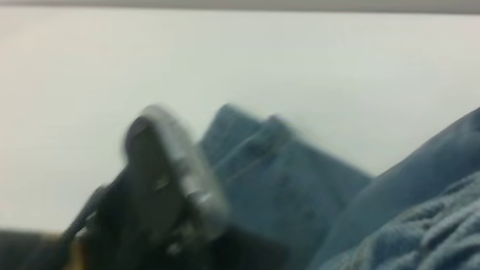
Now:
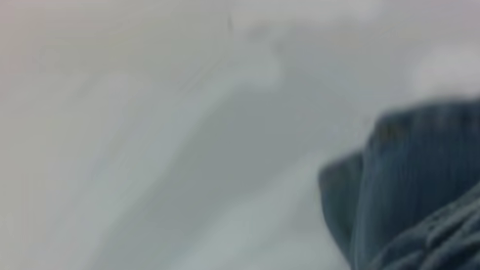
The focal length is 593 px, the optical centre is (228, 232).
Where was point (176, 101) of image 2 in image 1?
[19, 213]
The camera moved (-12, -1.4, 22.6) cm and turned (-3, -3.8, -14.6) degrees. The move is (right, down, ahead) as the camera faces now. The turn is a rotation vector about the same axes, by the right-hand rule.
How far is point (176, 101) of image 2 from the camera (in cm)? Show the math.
Same point in image 1: (19, 213)
Lens distortion: small
Corrected for the turn = (19, 213) rotated by (3, 3.8, 14.6) degrees = (76, 136)
Disparity in x = 76 - 176 = -100 px
Pixels from centre = 76 - 228 = -152 px
Depth = (focal length * move right - pixels from centre * move ahead) / disparity = (593 * (-12) - (-152) * 22.6) / (-100) = (-7116 - (-3435.2)) / (-100) = -3680.8 / (-100) = 36.8 cm
